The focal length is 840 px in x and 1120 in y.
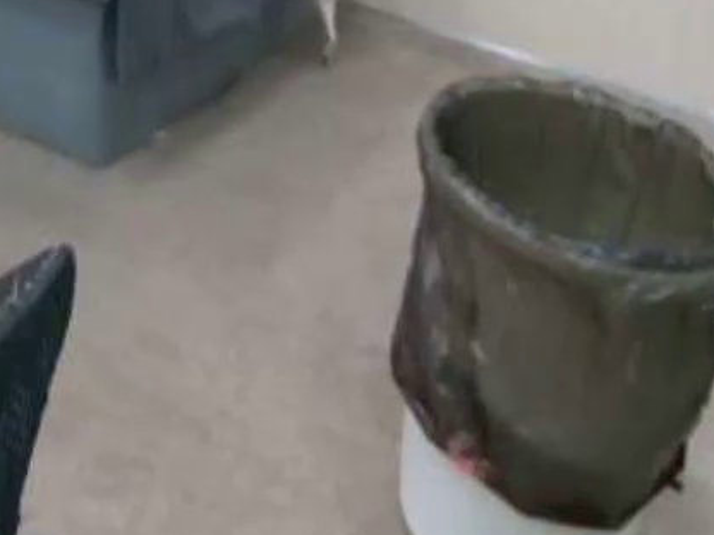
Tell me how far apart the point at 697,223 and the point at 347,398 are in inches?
12.48

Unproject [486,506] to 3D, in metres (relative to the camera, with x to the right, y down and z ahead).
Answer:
(0.089, 0.124, 0.585)

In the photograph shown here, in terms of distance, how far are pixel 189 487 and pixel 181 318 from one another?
0.617 feet

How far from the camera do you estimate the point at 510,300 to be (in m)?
0.53

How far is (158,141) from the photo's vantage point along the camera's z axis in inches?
42.13

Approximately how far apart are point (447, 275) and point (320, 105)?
2.312 ft

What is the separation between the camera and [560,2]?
1.48m

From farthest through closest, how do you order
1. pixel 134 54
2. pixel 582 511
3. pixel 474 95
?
pixel 134 54 > pixel 474 95 > pixel 582 511

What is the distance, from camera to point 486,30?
1.53 m

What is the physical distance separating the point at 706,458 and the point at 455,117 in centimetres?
36.6

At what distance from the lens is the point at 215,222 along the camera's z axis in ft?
3.13

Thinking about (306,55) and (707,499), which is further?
(306,55)

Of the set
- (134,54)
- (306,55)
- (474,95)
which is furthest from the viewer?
(306,55)

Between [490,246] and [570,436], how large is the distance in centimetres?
10.6

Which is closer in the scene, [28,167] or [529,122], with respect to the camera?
[529,122]

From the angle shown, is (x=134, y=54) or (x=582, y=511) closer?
(x=582, y=511)

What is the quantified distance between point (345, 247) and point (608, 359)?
48.5cm

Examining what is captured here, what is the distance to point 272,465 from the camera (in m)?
0.69

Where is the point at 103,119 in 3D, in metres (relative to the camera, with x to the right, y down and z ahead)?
(-0.292, -0.128, 0.962)

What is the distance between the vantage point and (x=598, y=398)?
527mm

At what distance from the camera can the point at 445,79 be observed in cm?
140.4

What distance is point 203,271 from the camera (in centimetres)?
88.0

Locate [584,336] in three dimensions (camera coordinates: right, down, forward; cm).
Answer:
(13.6, 3.1, 51.0)
